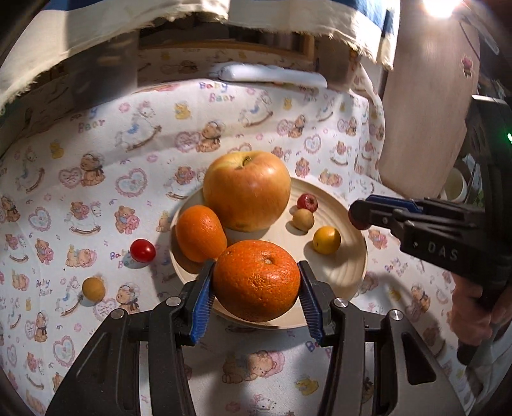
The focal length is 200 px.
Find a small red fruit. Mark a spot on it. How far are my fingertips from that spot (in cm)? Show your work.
Where the fingertips would meet: pixel (254, 264), depth ≈ 13.1 cm
Small red fruit: pixel (307, 202), depth ≈ 22.0 cm
Ahead = object depth − fingertip depth = 22.0 − 13.1 = 8.9 cm
Right of the fingertips ≈ 6.1 cm
Down from the fingertips ≈ -4.7 cm
Straight-line distance = √(ahead² + right² + down²) = √(8.9² + 6.1² + (-4.7)²) = 11.8 cm
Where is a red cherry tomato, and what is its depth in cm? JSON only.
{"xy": [142, 250], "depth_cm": 16.0}
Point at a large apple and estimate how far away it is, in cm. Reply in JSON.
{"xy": [246, 190], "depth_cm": 15.6}
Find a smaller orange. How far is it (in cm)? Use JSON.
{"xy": [199, 234], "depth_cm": 14.7}
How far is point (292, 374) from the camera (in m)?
0.11
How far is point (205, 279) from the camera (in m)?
0.09
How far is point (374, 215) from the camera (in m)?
0.13
